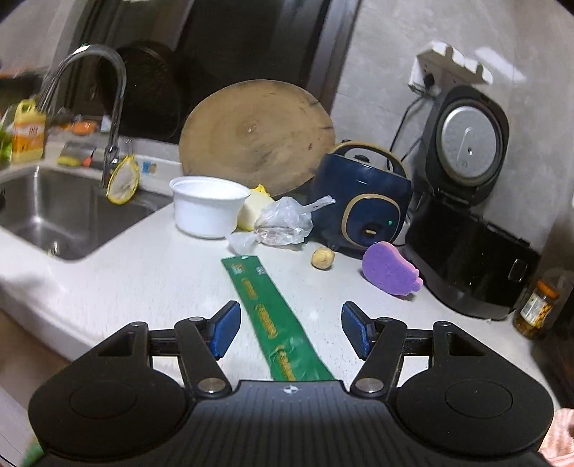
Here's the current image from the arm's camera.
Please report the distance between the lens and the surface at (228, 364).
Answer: 22.7 centimetres
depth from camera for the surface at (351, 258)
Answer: 54.4 centimetres
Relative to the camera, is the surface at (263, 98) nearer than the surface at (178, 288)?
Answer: nope
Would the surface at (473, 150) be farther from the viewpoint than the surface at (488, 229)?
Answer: yep
